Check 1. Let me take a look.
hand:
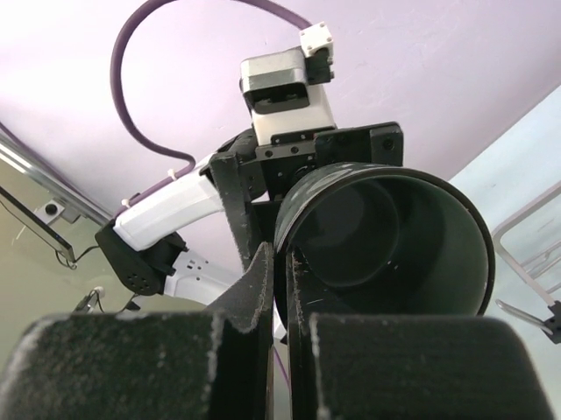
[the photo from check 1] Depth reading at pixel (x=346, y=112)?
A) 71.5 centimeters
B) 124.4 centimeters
A
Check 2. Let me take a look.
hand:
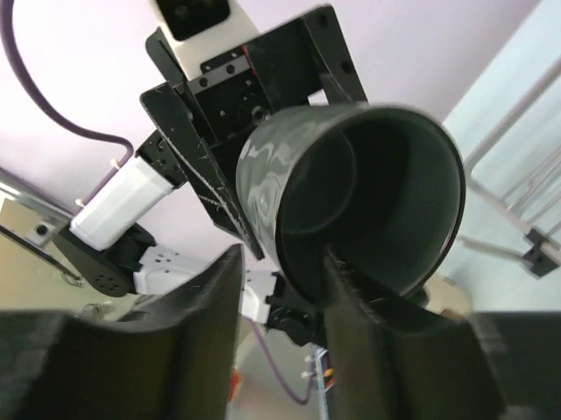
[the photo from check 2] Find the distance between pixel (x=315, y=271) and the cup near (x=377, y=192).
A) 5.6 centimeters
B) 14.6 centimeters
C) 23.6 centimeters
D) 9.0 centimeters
A
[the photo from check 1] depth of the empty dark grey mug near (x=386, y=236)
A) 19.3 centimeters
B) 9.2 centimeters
A
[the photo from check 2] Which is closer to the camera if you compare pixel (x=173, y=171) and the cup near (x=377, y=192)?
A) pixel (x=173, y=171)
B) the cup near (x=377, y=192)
B
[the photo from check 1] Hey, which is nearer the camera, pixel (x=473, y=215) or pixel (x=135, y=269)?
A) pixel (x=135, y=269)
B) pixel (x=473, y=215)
B
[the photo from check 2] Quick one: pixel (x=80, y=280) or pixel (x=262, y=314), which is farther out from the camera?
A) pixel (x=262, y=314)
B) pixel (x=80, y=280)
B
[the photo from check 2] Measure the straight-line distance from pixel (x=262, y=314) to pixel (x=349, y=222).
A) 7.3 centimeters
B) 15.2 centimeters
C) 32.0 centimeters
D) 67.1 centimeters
C
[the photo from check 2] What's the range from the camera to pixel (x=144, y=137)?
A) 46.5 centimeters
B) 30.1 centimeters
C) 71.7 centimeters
C
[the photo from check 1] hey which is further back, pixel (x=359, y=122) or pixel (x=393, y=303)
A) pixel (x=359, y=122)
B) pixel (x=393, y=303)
A
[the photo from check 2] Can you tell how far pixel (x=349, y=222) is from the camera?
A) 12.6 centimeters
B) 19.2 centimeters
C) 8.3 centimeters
B
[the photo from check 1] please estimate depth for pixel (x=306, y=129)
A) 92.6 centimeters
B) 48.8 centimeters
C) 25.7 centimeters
C
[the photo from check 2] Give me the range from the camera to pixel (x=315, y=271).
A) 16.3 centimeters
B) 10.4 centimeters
A
